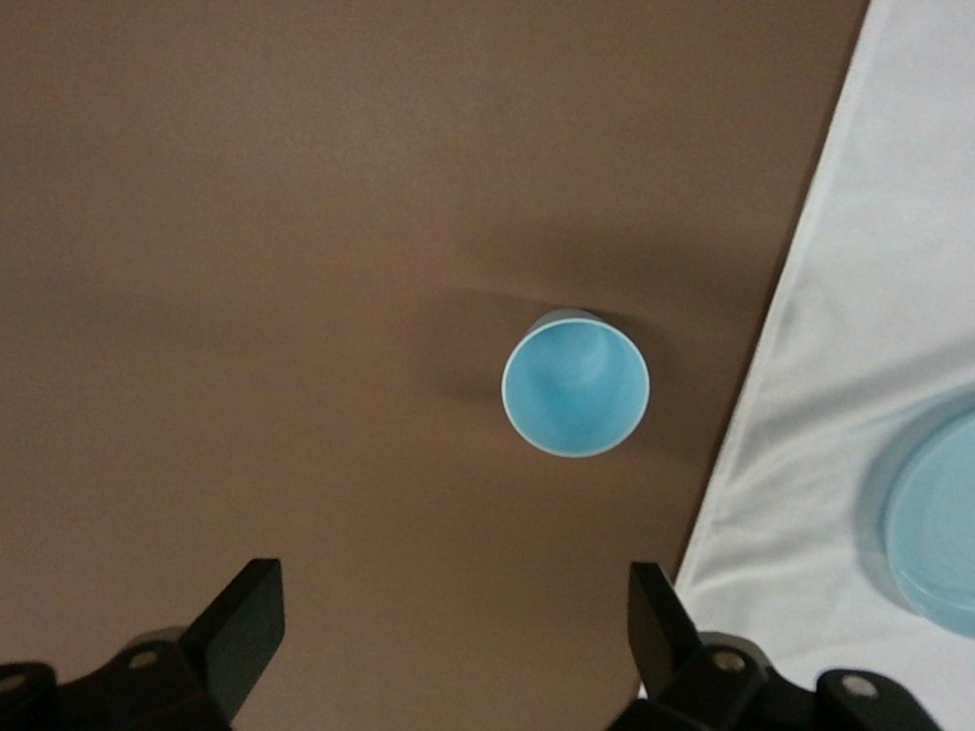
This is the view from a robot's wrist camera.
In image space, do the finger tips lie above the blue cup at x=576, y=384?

No.

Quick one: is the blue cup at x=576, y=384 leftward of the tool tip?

No

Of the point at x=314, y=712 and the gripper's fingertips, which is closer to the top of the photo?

The gripper's fingertips are nearer the top of the photo than the point at x=314, y=712.

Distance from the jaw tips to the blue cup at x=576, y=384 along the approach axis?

It's 9in.

